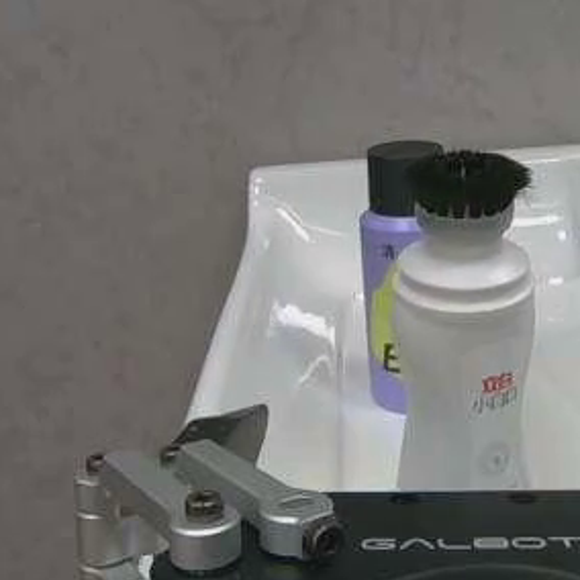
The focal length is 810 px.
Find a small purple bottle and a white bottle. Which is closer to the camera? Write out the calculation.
Small purple bottle: at (389, 227), depth ≈ 34.9 cm
White bottle: at (466, 307), depth ≈ 21.5 cm
Depths: 21.5 < 34.9
Closer: white bottle
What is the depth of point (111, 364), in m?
0.597
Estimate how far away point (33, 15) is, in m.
0.511
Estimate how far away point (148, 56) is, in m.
0.525
